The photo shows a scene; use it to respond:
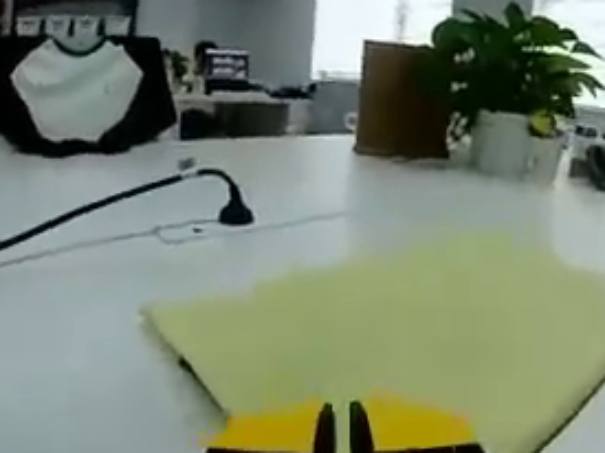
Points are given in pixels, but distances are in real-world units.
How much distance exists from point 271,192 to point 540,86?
0.601 m

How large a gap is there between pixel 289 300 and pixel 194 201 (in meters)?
0.287

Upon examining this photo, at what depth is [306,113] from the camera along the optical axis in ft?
11.075

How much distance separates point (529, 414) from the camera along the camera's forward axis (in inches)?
8.04

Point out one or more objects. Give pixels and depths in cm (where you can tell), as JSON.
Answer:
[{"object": "potted plant", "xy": [509, 69], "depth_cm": 82.9}, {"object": "black cable", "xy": [1, 245]}, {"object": "pale yellow garment", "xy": [432, 333], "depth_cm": 29.0}]

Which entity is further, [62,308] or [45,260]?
[45,260]

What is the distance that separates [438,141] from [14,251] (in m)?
0.883

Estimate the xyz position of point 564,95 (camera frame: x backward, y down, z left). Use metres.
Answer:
(-0.813, -0.265, -0.535)

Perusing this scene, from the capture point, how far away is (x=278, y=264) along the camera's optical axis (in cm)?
39.7

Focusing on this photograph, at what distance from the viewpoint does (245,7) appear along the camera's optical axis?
16.938 ft

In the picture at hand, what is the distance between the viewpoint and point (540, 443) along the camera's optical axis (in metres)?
0.186

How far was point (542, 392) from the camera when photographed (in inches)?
8.69

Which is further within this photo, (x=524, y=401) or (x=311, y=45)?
(x=311, y=45)

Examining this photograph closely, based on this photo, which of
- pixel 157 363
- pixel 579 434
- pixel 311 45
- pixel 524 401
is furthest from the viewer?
pixel 311 45

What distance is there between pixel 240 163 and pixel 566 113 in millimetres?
669

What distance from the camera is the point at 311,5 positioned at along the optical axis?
4.208 meters

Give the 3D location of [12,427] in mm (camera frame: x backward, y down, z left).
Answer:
(-178, 100, 144)

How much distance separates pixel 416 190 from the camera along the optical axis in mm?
704
